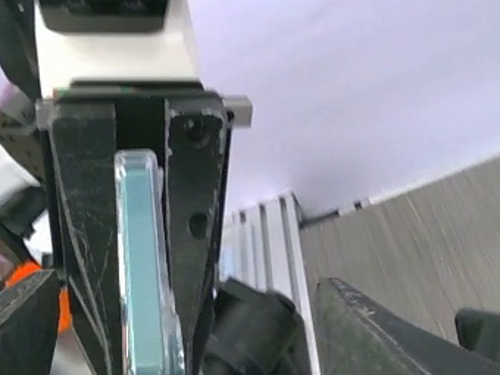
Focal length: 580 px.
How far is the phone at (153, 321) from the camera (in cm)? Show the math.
Physical span ≈ 1.3 cm
Edge pixels: (123, 324), (178, 319)
Span in the image = √((178 - 123)² + (324 - 319)²) = 55 px
Distance from the camera = focal length × physical span / span in the image = 580 × 1.3 / 55 = 13.7 cm
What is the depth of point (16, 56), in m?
0.27
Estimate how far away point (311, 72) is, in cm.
67.4
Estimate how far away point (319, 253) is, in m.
0.68
